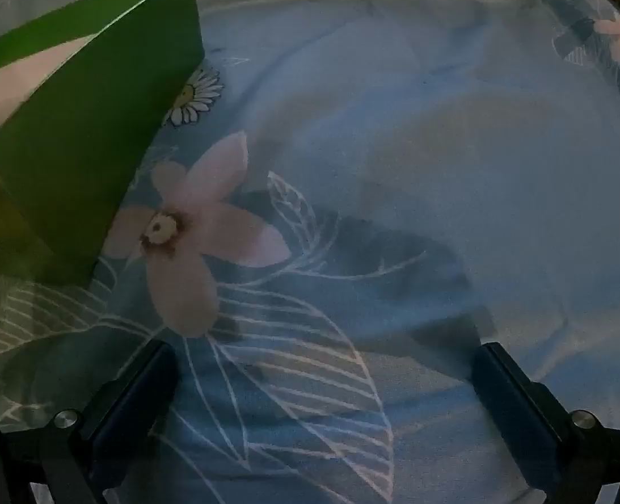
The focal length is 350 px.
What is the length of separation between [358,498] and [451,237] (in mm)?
88

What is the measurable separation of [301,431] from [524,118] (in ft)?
0.596

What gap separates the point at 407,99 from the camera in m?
0.163

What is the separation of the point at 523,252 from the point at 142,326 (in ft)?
0.436

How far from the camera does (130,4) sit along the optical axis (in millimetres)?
172

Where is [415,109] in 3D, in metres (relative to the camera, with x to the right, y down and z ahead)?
(0.052, -0.070, 0.157)

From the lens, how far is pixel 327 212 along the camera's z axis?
124 mm

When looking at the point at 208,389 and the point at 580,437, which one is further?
the point at 208,389

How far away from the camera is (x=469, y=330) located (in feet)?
0.313

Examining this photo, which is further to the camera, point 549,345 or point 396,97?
point 396,97

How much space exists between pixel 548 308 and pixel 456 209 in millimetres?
50

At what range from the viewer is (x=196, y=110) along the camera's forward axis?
174 mm

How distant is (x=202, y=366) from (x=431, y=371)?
6.6 cm

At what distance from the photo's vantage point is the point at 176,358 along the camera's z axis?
98mm

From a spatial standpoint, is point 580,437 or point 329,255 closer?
point 580,437

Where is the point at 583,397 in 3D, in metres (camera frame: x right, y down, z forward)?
(0.084, 0.046, 0.077)

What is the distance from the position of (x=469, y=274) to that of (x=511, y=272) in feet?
0.053

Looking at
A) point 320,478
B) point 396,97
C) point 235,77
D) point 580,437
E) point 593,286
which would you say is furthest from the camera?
point 235,77

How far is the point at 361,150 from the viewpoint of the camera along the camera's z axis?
14.2cm

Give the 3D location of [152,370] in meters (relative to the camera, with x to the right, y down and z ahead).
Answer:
(-0.043, 0.032, 0.085)

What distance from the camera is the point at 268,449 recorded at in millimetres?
81

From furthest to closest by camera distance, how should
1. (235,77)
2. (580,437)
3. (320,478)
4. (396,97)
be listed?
(235,77) → (396,97) → (320,478) → (580,437)

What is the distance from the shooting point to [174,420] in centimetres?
8.7
